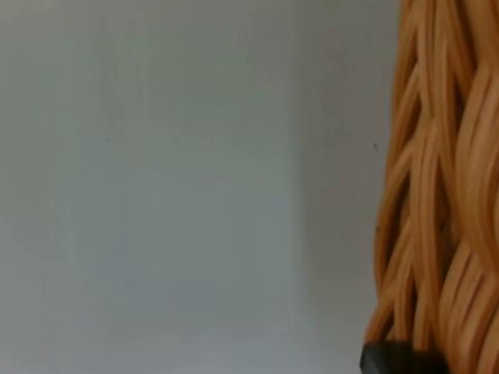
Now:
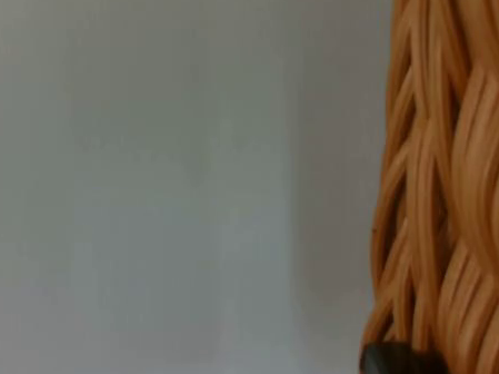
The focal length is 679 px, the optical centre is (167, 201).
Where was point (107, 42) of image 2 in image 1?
[110, 54]
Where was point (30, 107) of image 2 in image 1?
[40, 114]
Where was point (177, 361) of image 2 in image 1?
[182, 352]
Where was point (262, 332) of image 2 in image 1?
[263, 325]
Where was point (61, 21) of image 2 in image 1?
[68, 35]
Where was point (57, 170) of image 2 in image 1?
[66, 172]
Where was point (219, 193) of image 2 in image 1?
[218, 192]
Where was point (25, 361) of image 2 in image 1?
[38, 351]
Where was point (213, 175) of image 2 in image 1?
[213, 176]
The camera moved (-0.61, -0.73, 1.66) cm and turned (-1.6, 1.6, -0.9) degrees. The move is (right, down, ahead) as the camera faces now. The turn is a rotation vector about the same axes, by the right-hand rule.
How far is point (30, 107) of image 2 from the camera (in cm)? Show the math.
In image 1: (40, 114)
Lens distortion: small
With the camera's turn undone = (40, 114) rotated by (1.6, -1.6, 0.9) degrees = (21, 92)
Shift in y = 92 - 107 = -15 px
Pixels from centre = 92 - 201 = -109 px
Depth = (focal length * move down - pixels from centre * move ahead) / shift = (679 * (-0.73) - (-109) * 1.66) / (-15) = (-495.67 - (-180.94)) / (-15) = -314.73 / (-15) = 21.0 cm
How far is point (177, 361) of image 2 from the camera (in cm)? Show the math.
In image 1: (182, 352)
Lens distortion: small
With the camera's turn undone = (182, 352) rotated by (1.6, -1.6, 0.9) degrees = (161, 332)
Shift in y = 332 - 361 = -29 px
Pixels from centre = 332 - 201 = 131 px
Depth = (focal length * move down - pixels from centre * move ahead) / shift = (679 * (-0.73) - 131 * 1.66) / (-29) = (-495.67 - 217.46) / (-29) = -713.13 / (-29) = 24.6 cm
